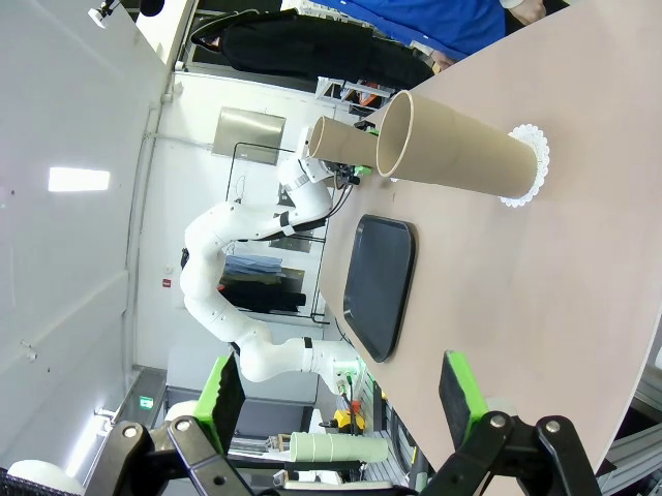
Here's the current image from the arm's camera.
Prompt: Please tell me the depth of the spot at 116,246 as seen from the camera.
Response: about 382 cm

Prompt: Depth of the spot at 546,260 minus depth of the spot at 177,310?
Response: about -438 cm

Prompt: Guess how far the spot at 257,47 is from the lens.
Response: about 217 cm

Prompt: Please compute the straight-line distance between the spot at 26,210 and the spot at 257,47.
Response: about 188 cm

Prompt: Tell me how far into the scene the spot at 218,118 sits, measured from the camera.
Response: about 467 cm

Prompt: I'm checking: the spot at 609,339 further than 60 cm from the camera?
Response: no

